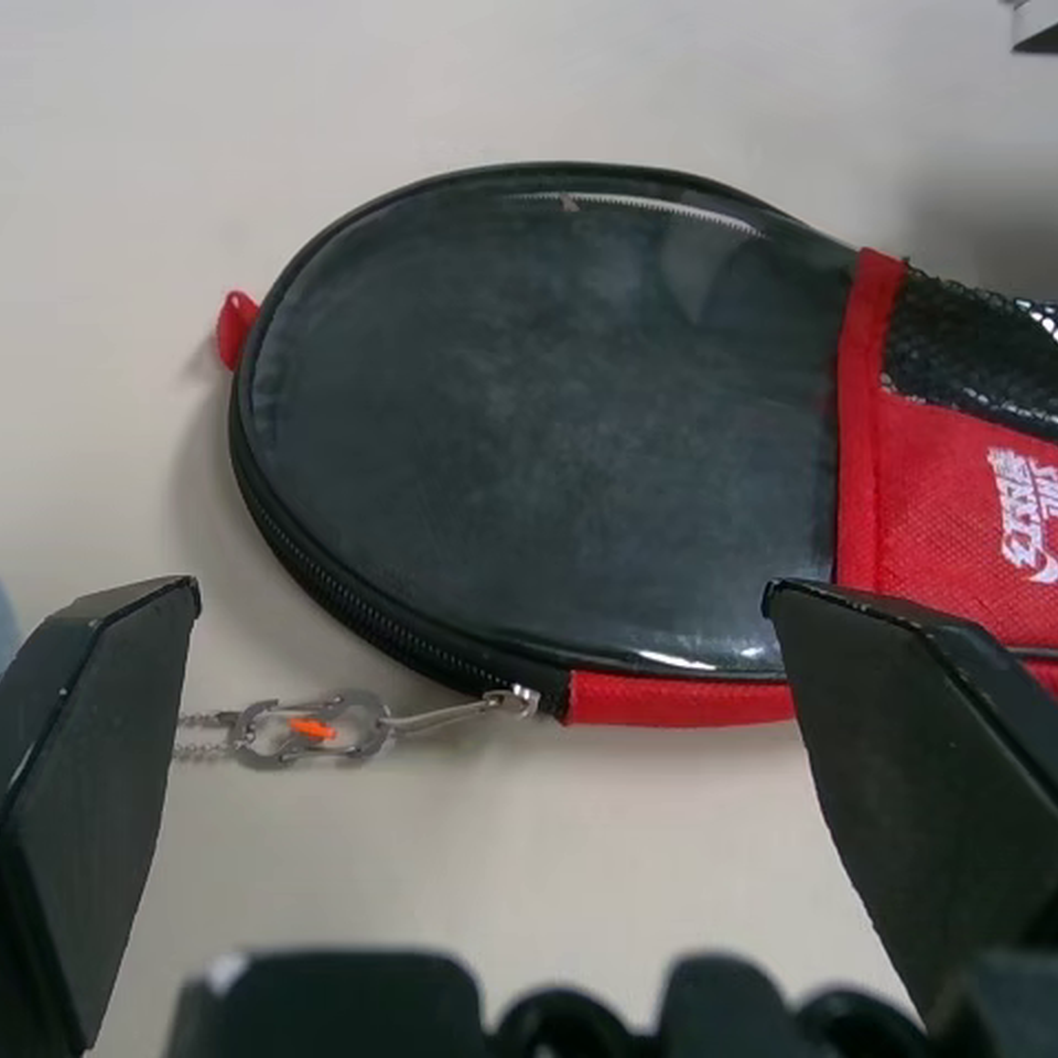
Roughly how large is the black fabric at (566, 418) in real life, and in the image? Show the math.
Real size ≈ 14.5 cm
Endpoints: (242, 395), (833, 437)
Size in pixels = √((833 - 242)² + (437 - 395)²) = 592 px
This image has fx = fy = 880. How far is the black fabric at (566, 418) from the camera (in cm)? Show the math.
Distance = focal length × real size / size in pixels = 880 × 14.5 / 592 = 21.6 cm
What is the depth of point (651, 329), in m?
0.231
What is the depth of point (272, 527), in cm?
20.0
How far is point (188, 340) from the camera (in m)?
0.254
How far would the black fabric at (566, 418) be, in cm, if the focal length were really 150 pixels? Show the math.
Distance = focal length × real size / size in pixels = 150 × 14.5 / 592 = 3.7 cm
